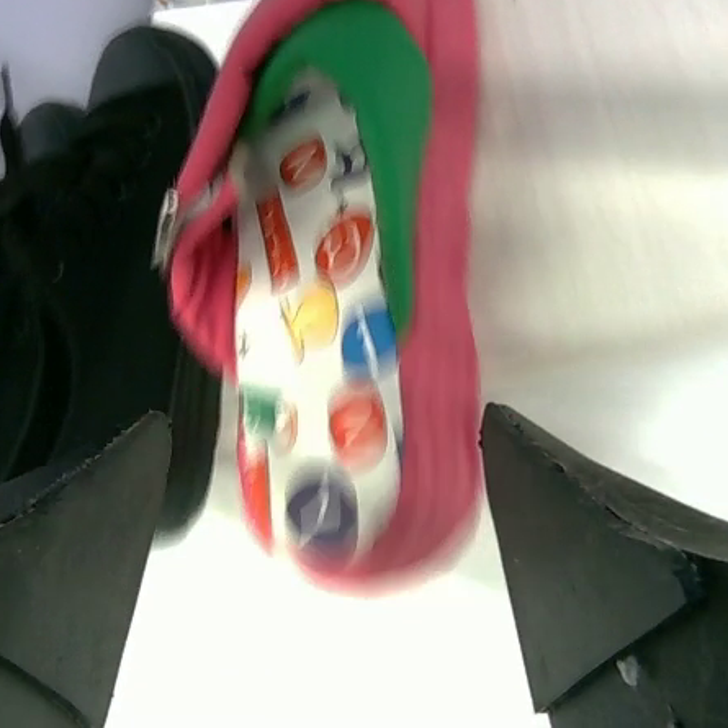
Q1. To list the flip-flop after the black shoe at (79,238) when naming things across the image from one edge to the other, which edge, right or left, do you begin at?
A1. Left.

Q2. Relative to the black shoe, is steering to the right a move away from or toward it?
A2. Away from.

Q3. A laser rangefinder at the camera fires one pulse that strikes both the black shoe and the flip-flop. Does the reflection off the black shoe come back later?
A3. Yes.

